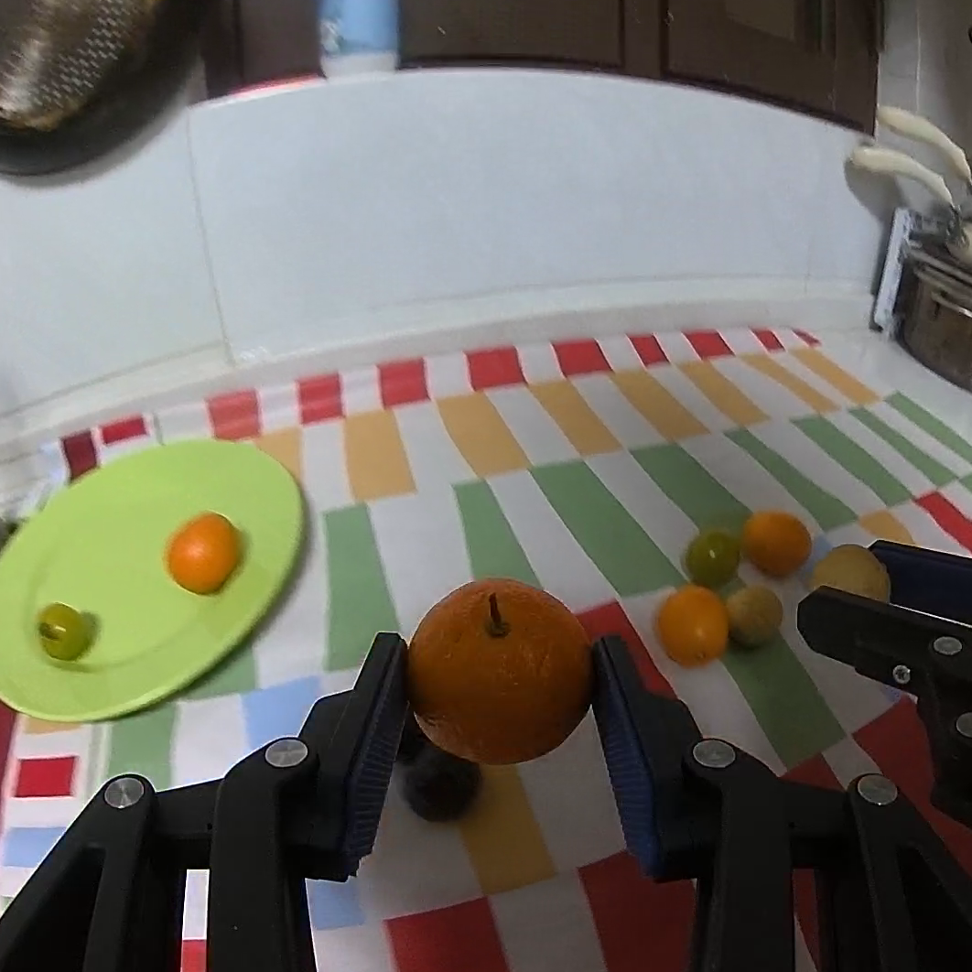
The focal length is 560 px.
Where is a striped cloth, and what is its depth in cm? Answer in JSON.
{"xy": [507, 939], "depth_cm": 14.3}
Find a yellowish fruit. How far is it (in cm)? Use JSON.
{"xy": [848, 567], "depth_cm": 13.9}
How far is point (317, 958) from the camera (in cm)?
13.4
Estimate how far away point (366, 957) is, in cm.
13.6
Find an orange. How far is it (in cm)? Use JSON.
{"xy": [497, 653], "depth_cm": 9.6}
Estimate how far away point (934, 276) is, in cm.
44.8
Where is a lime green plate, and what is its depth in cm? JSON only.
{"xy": [91, 550], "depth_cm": 28.1}
